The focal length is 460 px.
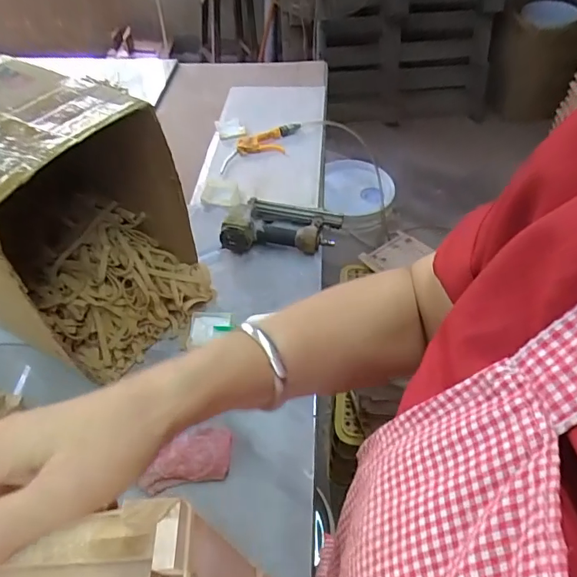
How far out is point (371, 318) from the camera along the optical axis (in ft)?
1.072

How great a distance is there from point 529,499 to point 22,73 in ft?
2.430

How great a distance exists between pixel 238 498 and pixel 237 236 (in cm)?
47.1

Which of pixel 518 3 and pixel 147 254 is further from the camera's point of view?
pixel 518 3

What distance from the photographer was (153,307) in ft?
2.590

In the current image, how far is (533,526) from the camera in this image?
13.7cm

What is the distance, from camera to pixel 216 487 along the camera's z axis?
2.072 ft

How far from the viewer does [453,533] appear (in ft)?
0.528

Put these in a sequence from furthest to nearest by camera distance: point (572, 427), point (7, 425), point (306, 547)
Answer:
point (306, 547) → point (7, 425) → point (572, 427)

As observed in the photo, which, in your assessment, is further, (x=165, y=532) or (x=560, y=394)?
(x=165, y=532)

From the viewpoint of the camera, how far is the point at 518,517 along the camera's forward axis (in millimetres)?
144

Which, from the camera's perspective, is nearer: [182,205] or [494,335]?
[494,335]

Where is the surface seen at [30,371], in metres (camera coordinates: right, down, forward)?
(-0.437, 0.141, 0.775)

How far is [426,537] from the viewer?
16.6 cm

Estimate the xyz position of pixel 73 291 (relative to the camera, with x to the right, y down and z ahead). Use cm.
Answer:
(-34.7, 0.5, 74.1)

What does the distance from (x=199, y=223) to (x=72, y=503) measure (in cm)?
83.8

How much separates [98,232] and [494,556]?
0.755 m

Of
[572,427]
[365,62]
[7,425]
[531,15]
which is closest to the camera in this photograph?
[572,427]

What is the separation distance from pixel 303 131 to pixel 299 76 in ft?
1.078

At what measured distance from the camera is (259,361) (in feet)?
0.926

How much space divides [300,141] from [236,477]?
0.856 m

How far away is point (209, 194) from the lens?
3.486 feet

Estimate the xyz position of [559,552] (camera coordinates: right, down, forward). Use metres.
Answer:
(0.073, 0.071, 0.124)
